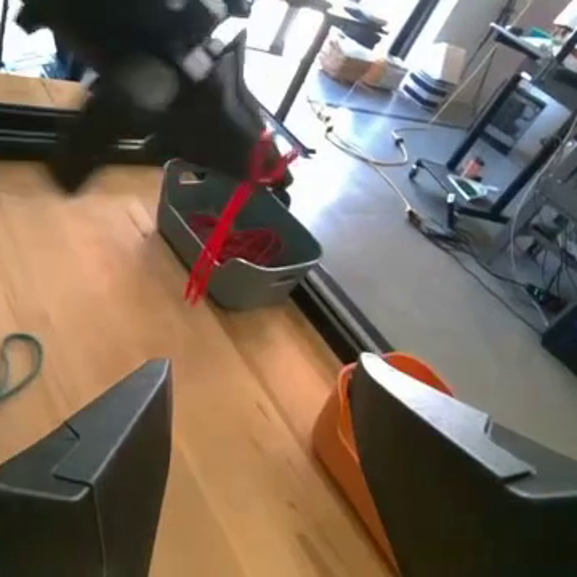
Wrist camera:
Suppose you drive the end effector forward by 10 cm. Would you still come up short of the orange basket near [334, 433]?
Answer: Yep
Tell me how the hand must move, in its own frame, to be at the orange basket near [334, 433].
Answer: Move 6.6 cm right, 15.5 cm down and 19.4 cm forward.
